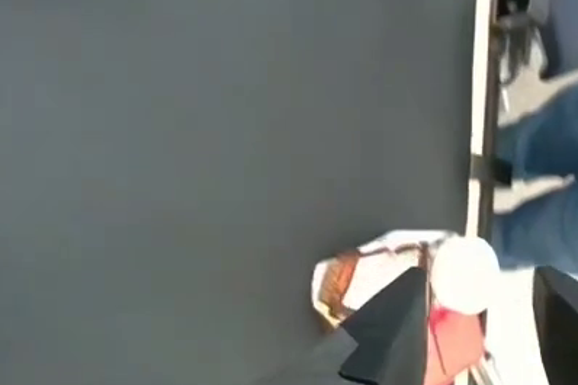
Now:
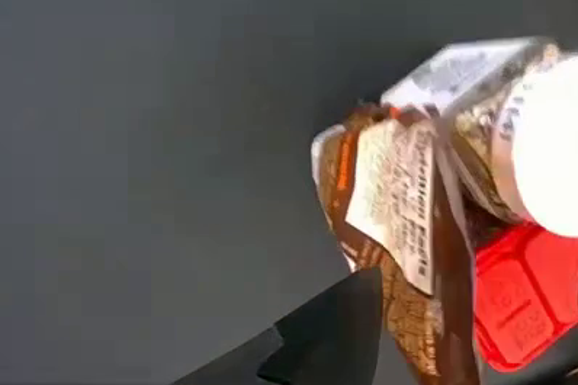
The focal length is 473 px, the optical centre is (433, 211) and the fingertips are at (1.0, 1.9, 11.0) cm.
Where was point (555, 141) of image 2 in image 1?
[456, 269]
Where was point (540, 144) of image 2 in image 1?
[451, 269]
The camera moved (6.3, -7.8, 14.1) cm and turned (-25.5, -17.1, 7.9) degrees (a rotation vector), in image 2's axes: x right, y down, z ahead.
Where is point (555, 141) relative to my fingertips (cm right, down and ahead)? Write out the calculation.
In image 1: (456, 269)
Lens distortion: small
Corrected for the turn = (456, 269) rotated by (25.5, 17.1, -7.9) degrees = (604, 33)
Shift in y = 33 - 141 = -108 px
Pixels from centre = 33 - 211 = -178 px
Depth = (focal length * move down - pixels from centre * move ahead) / shift = (473 * (-7.8) - (-178) * 14.1) / (-108) = (-3689.4 - (-2509.8)) / (-108) = -1179.6 / (-108) = 10.9 cm
Right of the camera = (x - centre x) * depth / focal length = (555 - 433) * 10.9 / 473 = 2.8 cm
Down from the camera = (y - centre y) * depth / focal length = (141 - 211) * 10.9 / 473 = -1.6 cm
Offset = (right, down, depth) - fingertips = (2.8, -1.6, 10.9) - (1.0, 1.9, 11.0) = (1.8, -3.5, -0.1) cm
Is that point where the fingertips would close? no
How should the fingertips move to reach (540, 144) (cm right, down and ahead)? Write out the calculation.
In image 1: (451, 269)
Lens distortion: small
Corrected for the turn = (451, 269) rotated by (25.5, 17.1, -7.9) degrees = (598, 34)
Shift in y = 34 - 144 = -110 px
Pixels from centre = 34 - 211 = -177 px
Depth = (focal length * move down - pixels from centre * move ahead) / shift = (473 * (-7.8) - (-177) * 14.1) / (-110) = (-3689.4 - (-2495.7)) / (-110) = -1193.7 / (-110) = 10.9 cm
Right of the camera = (x - centre x) * depth / focal length = (540 - 433) * 10.9 / 473 = 2.5 cm
Down from the camera = (y - centre y) * depth / focal length = (144 - 211) * 10.9 / 473 = -1.5 cm
Offset = (right, down, depth) - fingertips = (2.5, -1.5, 10.9) - (1.0, 1.9, 11.0) = (1.5, -3.4, -0.1) cm
Is that point where the fingertips would close? no
